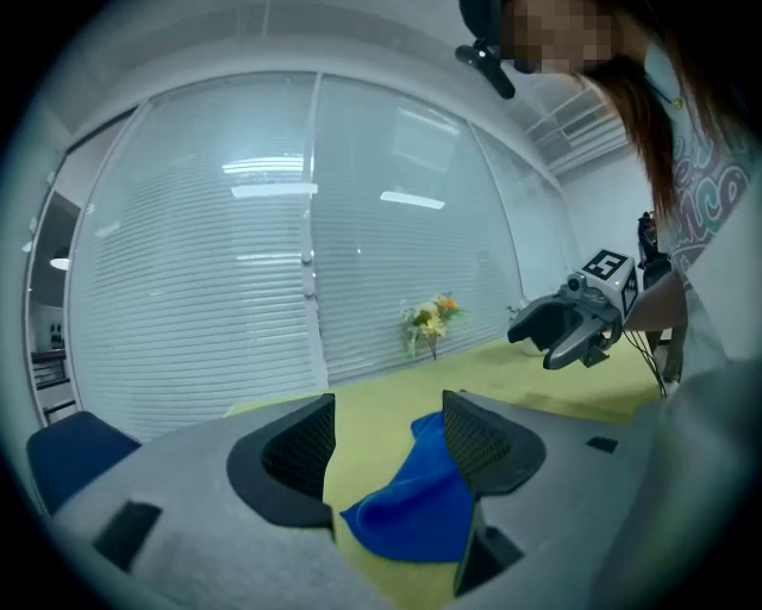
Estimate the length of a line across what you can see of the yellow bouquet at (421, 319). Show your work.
Real size ≈ 14.3 cm
Edges: (405, 310), (445, 334)
Size in pixels = √((445 − 405)² + (334 − 310)²) = 47 px
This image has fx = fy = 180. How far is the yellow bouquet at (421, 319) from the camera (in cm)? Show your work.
Depth = focal length × real size / size in pixels = 180 × 14.3 / 47 = 54.8 cm
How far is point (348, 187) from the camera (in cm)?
54.6
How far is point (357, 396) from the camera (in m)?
0.39
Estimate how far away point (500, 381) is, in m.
0.35
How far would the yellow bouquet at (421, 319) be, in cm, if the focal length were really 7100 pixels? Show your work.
Depth = focal length × real size / size in pixels = 7100 × 14.3 / 47 = 2160.2 cm
